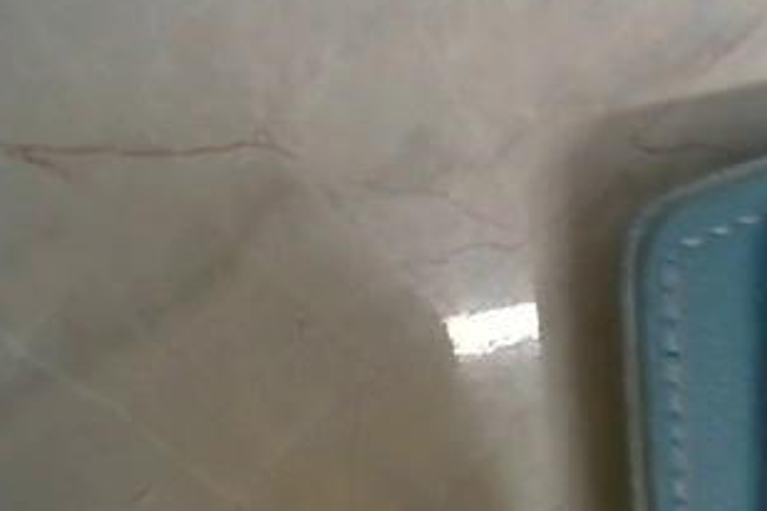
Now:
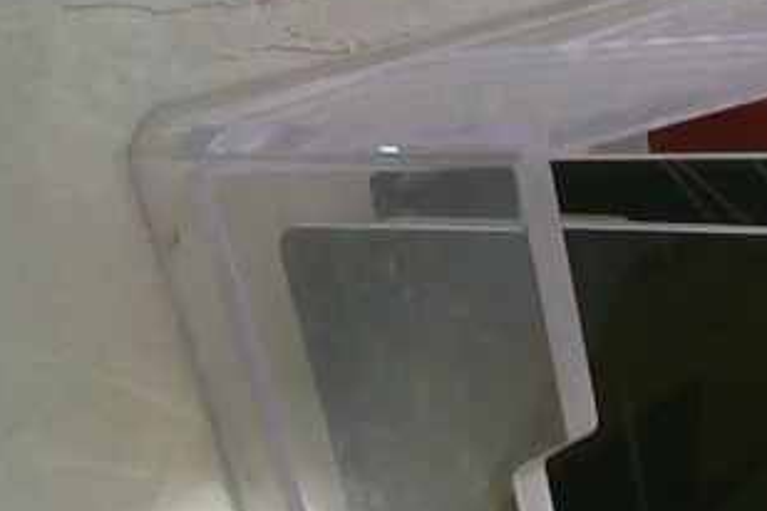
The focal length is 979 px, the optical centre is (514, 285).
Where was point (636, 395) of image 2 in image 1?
moved
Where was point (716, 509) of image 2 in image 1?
moved
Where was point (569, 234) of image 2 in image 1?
out of view
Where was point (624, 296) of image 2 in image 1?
out of view
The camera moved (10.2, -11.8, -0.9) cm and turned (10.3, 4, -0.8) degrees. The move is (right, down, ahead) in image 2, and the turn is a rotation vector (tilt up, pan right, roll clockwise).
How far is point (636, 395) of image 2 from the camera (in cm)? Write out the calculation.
In image 1: it moved, so can't triangulate
Depth ≈ 7.9 cm
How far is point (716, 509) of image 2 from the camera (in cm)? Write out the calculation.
In image 1: it moved, so can't triangulate
Depth ≈ 7.8 cm
